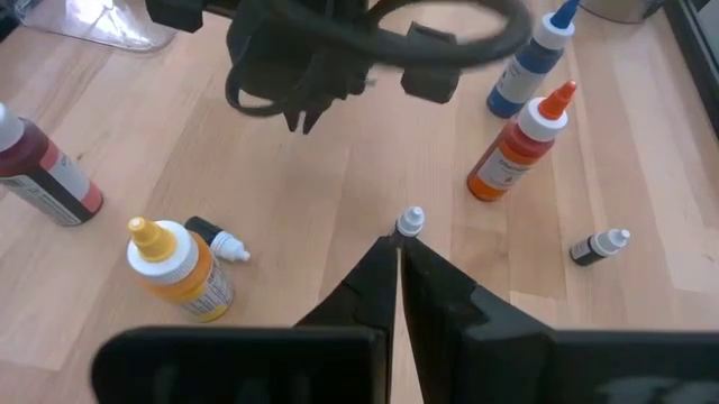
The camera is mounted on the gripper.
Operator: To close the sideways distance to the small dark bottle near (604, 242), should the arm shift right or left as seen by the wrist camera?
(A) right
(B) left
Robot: (A) right
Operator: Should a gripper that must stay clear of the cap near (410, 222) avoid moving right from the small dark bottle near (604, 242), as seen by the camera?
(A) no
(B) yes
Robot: (A) no
